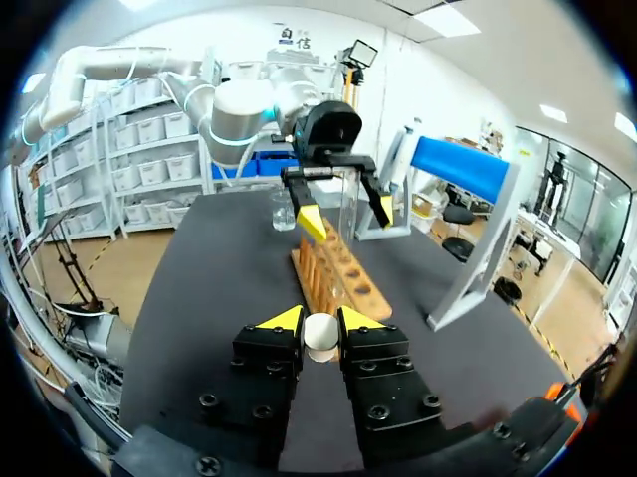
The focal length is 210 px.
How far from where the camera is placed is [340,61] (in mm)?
1341

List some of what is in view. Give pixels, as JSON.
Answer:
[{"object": "white stopper", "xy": [320, 339]}]

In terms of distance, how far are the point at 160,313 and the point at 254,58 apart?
247.6cm

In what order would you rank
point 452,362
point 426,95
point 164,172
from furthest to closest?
point 426,95 → point 164,172 → point 452,362

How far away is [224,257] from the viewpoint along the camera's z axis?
1.331 feet

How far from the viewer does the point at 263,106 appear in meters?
0.307

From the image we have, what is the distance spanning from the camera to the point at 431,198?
2.696 m

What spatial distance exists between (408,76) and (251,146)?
119.23 inches

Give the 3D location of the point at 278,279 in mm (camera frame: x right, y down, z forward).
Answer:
(-81, 86, 369)

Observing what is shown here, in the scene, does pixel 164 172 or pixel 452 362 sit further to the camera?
pixel 164 172

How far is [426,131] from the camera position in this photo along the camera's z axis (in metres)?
2.661

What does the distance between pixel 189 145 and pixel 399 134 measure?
2.211 m

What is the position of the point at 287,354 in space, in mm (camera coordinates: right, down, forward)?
(-14, 48, 71)

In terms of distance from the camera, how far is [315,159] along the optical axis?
0.887 ft

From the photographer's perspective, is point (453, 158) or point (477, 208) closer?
point (453, 158)

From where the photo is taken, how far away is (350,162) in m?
0.272

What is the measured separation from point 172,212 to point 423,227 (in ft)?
8.487

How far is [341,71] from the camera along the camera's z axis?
1.524m
